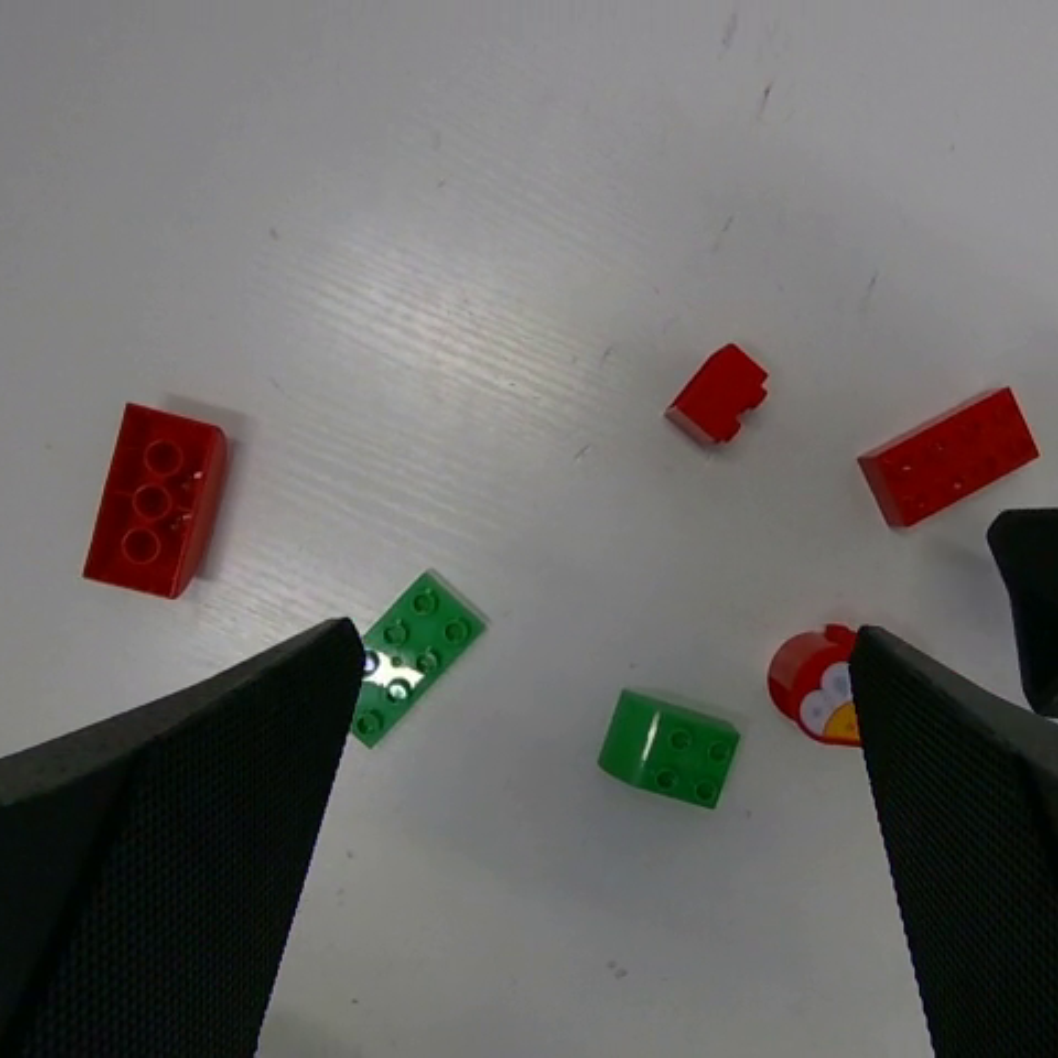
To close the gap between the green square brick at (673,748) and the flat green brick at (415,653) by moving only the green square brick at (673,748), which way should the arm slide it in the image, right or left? left
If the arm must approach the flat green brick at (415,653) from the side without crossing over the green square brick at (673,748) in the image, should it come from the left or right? left
